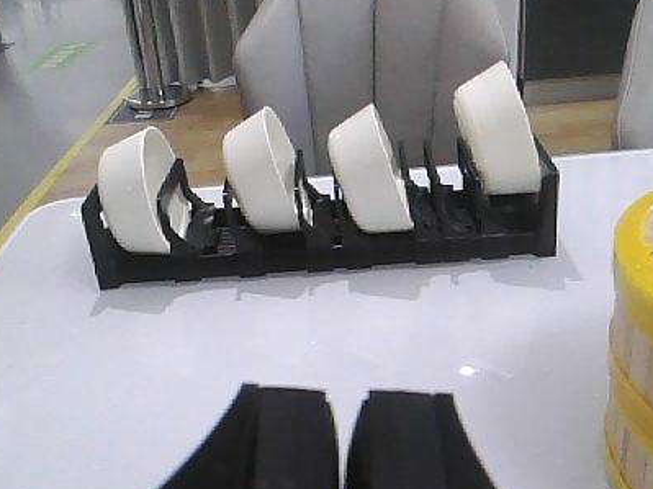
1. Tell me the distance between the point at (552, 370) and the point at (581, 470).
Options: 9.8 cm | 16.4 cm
9.8 cm
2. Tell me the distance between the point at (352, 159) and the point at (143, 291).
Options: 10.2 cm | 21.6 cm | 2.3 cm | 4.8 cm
21.6 cm
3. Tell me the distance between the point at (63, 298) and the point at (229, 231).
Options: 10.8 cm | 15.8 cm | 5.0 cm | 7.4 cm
15.8 cm
